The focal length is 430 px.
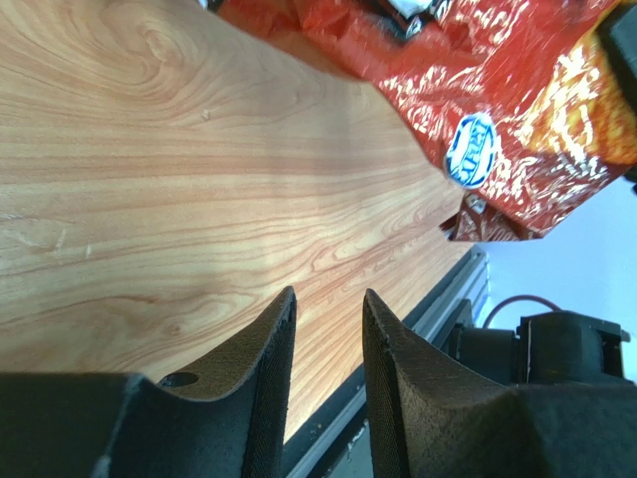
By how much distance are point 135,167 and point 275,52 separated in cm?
9.7

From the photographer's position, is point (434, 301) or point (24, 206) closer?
point (24, 206)

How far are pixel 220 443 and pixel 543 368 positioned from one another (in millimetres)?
390

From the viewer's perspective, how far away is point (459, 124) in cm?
13.5

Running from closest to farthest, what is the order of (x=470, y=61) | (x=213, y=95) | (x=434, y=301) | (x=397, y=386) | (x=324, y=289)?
(x=397, y=386)
(x=470, y=61)
(x=213, y=95)
(x=324, y=289)
(x=434, y=301)

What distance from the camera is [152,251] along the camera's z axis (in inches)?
5.37

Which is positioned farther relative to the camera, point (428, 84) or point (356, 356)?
point (356, 356)

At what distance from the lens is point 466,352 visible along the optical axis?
421 millimetres

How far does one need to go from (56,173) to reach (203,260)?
0.186 feet

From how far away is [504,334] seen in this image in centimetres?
41.9

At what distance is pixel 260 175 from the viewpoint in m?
0.19

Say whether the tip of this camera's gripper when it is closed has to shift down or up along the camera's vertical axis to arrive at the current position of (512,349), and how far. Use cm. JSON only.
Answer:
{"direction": "down", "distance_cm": 8.5}

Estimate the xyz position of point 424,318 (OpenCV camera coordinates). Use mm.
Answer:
(99, 74, 396)

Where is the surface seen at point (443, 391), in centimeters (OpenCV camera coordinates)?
(1.9, 2.4, 6.6)

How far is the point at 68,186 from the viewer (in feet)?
0.37

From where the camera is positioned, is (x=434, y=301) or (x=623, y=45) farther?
(x=434, y=301)

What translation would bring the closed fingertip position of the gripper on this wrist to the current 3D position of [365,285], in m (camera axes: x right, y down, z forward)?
(0.027, 0.010, 0.130)

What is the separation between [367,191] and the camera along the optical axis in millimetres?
286

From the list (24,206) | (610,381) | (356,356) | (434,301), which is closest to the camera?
(24,206)

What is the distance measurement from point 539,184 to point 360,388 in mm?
178

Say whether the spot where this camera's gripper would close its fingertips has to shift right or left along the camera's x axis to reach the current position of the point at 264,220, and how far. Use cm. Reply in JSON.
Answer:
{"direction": "left", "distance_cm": 2.6}

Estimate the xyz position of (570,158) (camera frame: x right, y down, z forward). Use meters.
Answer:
(0.087, -0.028, 0.145)

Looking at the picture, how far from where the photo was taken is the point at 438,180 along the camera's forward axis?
45.1 cm

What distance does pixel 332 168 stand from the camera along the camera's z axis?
9.55 inches

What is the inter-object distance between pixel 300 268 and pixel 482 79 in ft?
0.39

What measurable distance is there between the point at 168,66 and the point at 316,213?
0.11 meters

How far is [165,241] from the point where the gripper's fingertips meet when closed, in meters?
0.06
